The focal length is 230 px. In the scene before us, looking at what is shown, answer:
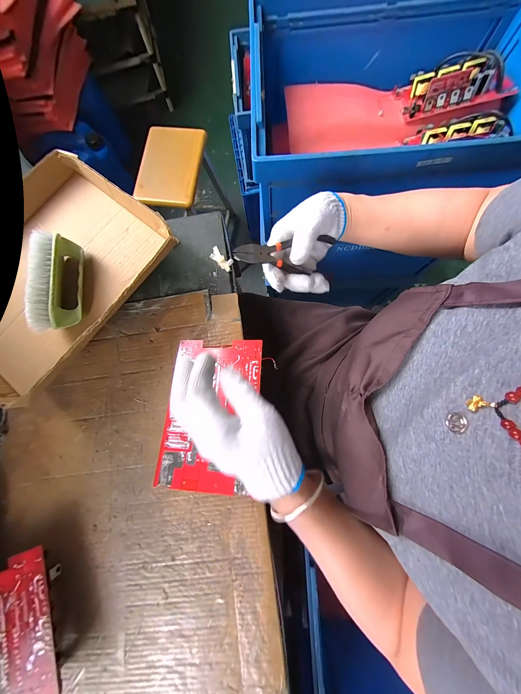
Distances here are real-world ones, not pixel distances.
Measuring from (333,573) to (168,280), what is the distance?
0.44 m

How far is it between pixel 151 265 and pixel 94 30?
1.55 metres

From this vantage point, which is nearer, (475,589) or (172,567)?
(475,589)

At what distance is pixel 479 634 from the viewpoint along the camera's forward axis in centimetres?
13.1

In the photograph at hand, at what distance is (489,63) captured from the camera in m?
0.44

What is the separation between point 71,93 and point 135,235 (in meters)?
1.17

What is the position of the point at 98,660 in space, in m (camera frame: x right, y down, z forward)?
(-0.213, 0.412, 0.304)

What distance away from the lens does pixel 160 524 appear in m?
0.33

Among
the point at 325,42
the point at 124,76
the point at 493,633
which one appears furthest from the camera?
the point at 124,76

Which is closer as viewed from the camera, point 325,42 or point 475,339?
point 475,339

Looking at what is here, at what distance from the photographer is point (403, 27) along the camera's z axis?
0.46 m

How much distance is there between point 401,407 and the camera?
20.1 centimetres

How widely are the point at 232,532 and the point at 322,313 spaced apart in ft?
1.40

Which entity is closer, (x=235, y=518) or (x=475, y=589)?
(x=475, y=589)

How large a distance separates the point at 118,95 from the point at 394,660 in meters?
2.11

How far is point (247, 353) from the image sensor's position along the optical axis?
33.6cm

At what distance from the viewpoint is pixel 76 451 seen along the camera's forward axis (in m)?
0.35

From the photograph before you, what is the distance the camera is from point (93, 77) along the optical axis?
1122mm

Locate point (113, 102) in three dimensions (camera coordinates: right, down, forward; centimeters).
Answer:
(-79.2, -131.4, 124.1)

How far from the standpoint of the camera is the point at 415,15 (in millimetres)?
442

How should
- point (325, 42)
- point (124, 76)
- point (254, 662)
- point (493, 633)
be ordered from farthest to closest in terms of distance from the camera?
point (124, 76) → point (325, 42) → point (254, 662) → point (493, 633)

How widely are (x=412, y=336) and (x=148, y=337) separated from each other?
366 millimetres

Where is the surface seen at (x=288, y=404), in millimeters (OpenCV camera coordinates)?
(57, 118, 475)
